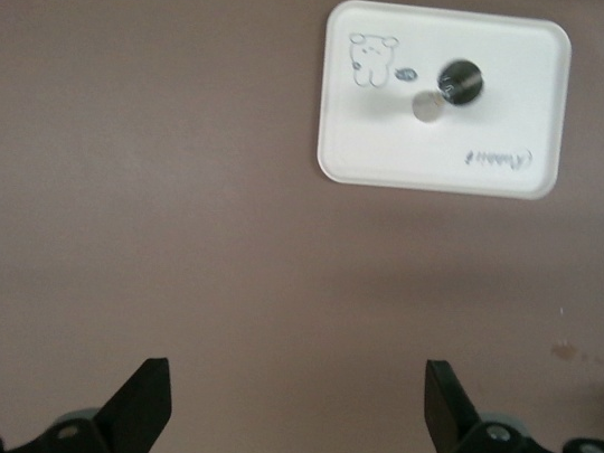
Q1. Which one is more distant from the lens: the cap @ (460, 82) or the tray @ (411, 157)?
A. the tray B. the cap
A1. A. the tray

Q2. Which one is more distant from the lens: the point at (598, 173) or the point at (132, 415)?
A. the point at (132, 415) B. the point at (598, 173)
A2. B. the point at (598, 173)

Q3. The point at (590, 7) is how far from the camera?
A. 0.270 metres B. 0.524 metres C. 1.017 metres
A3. B. 0.524 metres

